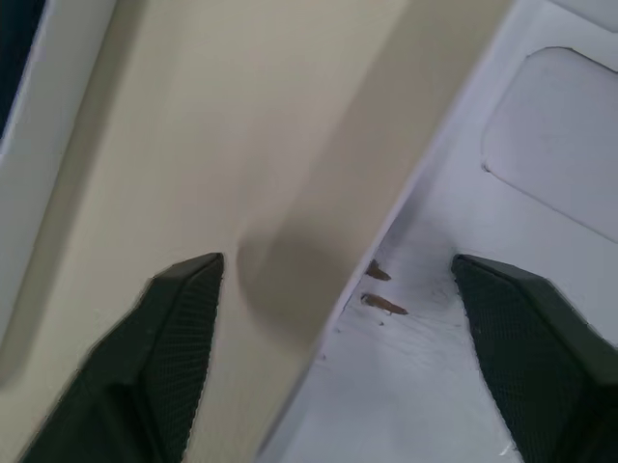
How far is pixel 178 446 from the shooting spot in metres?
0.07

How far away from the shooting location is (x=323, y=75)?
0.11 metres

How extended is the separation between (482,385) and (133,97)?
128mm

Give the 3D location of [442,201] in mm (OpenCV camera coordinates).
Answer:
(37, -8, 103)

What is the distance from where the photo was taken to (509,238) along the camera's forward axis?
10.1 cm

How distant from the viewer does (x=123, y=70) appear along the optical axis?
0.371ft

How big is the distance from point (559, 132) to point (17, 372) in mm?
174

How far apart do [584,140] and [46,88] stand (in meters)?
0.14

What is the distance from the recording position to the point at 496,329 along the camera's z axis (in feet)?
0.26

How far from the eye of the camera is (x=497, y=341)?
0.262 ft

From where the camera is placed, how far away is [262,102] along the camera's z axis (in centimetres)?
11.0

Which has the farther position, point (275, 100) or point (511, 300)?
point (275, 100)

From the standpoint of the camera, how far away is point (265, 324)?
0.11 metres

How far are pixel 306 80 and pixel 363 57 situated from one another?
0.02m

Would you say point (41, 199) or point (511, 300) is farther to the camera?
point (41, 199)

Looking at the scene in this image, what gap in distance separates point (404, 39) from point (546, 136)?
47mm

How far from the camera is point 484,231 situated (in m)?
0.10

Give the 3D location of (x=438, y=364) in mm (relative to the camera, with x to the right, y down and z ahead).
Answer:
(37, 36, 103)

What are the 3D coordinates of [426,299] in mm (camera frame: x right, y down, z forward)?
(33, 19, 103)

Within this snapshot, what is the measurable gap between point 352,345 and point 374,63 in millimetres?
79

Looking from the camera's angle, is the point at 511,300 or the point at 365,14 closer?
the point at 511,300
